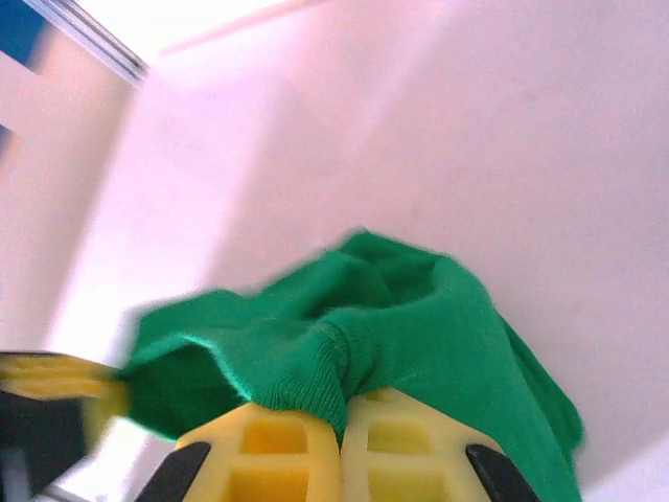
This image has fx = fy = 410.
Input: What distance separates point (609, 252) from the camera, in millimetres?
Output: Roughly 326 millimetres.
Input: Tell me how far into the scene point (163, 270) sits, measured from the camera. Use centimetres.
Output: The camera is 55.7 centimetres from point (163, 270).
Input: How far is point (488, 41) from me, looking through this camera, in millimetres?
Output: 446 millimetres.
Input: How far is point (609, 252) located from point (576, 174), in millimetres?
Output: 76 millimetres or so.
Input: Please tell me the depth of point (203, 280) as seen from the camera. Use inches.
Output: Looks like 20.3 inches.
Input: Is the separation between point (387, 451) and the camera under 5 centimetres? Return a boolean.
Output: false
